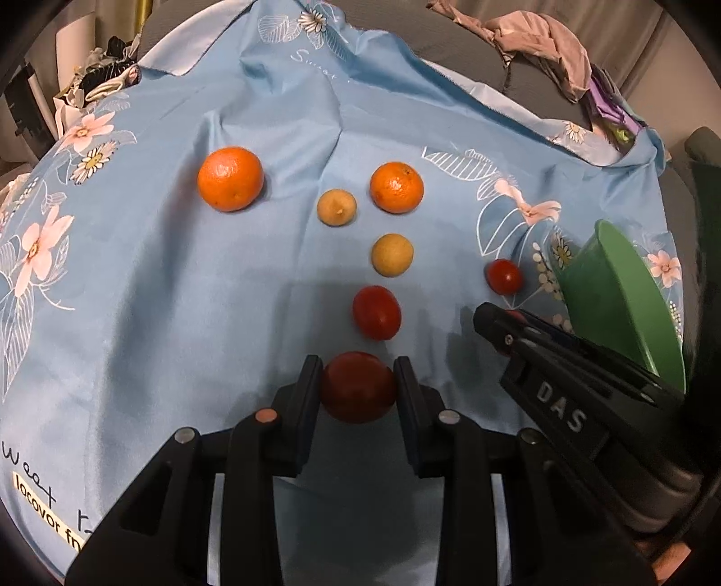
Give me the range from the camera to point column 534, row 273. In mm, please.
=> About 183 mm.
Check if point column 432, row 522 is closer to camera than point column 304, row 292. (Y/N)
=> Y.
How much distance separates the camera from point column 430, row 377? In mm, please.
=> About 149 mm.
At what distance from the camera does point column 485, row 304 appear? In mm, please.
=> About 147 mm.
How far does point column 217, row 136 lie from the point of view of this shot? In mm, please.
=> About 174 mm.
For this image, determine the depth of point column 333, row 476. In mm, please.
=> About 109 mm.
